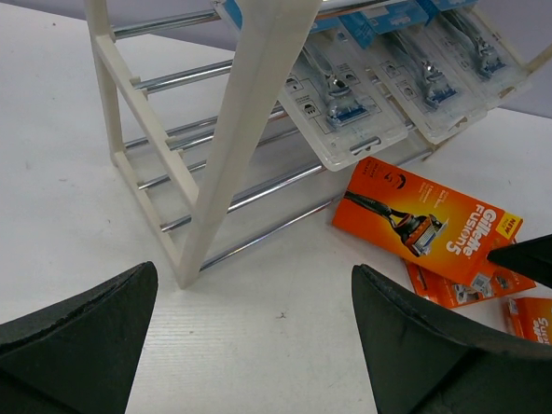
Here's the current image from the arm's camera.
Input: Taking leftward in the camera view as positive, is the sideways position of the orange pack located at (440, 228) minus that of the gripper negative or positive?
Output: negative
Input: Moving the orange pack away from the photo's centre by pulling: which side is the puller on, right or left?
Output: right
